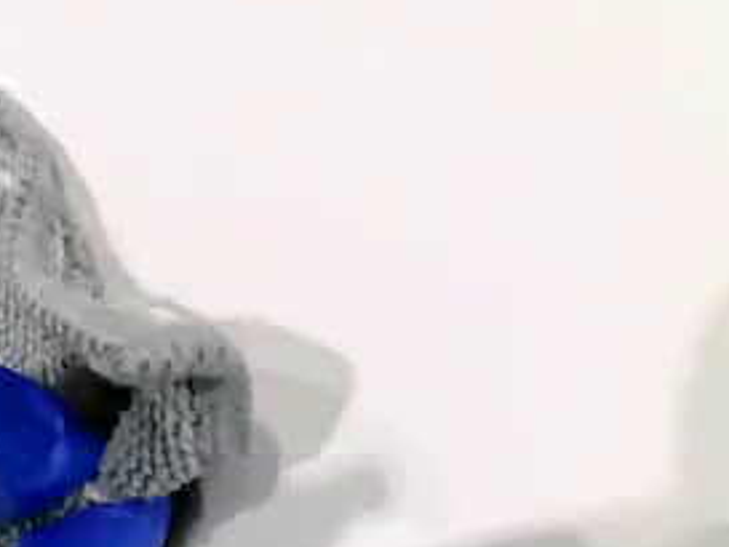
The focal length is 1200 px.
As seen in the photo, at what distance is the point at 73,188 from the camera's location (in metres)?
0.143

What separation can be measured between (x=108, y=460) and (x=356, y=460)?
29 millimetres

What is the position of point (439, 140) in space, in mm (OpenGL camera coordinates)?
(8, 14, -129)

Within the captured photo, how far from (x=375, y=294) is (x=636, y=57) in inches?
1.42

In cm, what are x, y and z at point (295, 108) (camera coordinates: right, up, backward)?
(-0.8, 1.8, -13.3)

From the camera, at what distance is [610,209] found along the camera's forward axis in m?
0.125

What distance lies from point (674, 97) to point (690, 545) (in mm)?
46

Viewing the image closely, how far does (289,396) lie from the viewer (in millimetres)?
139

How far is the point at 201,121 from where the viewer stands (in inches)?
5.39

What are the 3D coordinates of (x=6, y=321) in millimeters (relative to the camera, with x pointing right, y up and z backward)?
(-44, -6, -146)

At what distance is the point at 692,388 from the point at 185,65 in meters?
0.065

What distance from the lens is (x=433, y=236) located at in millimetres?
131

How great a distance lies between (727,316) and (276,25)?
0.055m

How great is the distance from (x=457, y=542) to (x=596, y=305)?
0.031 m

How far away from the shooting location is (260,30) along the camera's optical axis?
0.133 meters

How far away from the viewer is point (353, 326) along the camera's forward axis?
13.5 centimetres

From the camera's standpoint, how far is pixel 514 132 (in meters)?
0.127

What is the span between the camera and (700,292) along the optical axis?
4.89 inches
